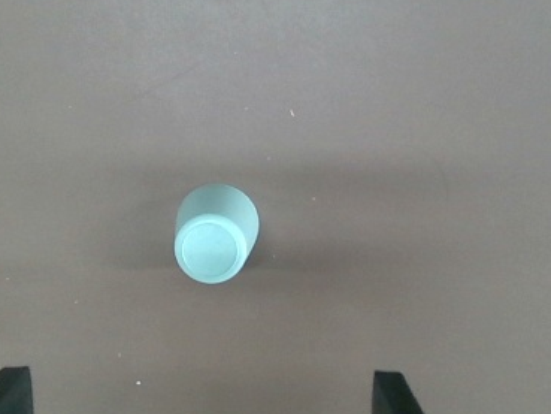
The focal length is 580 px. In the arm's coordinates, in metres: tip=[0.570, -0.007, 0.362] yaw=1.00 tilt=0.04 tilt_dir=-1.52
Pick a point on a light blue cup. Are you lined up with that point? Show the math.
Light blue cup: pixel (218, 220)
Going straight down, the gripper lands at: (243, 184)
Gap right in the picture ≈ -0.016 m
Gap up in the picture ≈ -0.015 m
Picture right, in the arm's axes = (cos(yaw), sin(yaw)) = (cos(1.00), sin(1.00)) = (0.540, 0.841)
Picture up, in the arm's axes = (-sin(yaw), cos(yaw)) = (-0.841, 0.540)
Move = gap right × picture right + gap up × picture up = -0.016 × (0.540, 0.841) + (-0.015) × (-0.841, 0.540) = (0.004, -0.022) m
Target = tip + move = (0.570, -0.007) + (0.004, -0.022) = (0.574, -0.029) m
Length of the move = √(0.004² + (-0.022)²) = 0.022 m
Lined up (within 0.02 m)? 0.022 ≥ 0.02, so no
